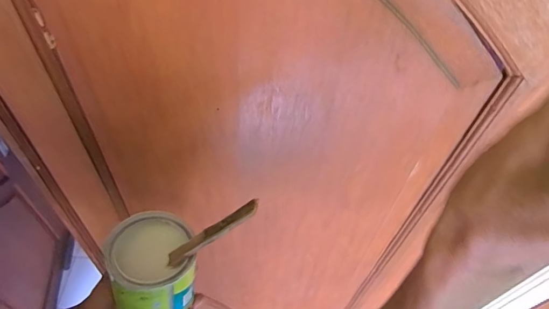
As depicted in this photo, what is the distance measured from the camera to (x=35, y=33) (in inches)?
15.58

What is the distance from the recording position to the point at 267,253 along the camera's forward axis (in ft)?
2.477

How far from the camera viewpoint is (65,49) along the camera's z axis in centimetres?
41.4

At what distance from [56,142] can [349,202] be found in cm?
43.2

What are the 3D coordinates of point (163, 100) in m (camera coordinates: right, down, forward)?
(-0.128, -0.062, 0.446)

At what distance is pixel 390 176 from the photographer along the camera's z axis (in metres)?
0.517

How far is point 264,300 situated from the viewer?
0.979m

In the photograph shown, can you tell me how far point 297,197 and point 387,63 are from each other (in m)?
0.265

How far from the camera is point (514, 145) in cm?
17.3

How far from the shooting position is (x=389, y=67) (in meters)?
0.391

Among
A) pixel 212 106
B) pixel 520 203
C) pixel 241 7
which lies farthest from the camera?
pixel 212 106

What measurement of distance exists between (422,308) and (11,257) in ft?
6.978

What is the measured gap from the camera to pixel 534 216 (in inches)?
6.26

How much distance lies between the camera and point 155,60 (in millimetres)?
408

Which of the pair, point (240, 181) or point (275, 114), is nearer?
point (275, 114)

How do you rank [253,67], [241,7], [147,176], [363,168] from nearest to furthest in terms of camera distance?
[241,7]
[253,67]
[363,168]
[147,176]

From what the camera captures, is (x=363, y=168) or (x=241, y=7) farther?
(x=363, y=168)

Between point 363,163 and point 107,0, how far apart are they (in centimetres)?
34.9

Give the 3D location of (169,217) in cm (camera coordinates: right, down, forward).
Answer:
(-13.6, 8.2, 49.7)

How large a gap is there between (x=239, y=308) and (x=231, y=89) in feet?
2.534

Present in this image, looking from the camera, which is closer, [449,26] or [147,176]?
[449,26]

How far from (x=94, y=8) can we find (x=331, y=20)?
0.751 feet

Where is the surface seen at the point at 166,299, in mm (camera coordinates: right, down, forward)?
(-127, 169, 450)
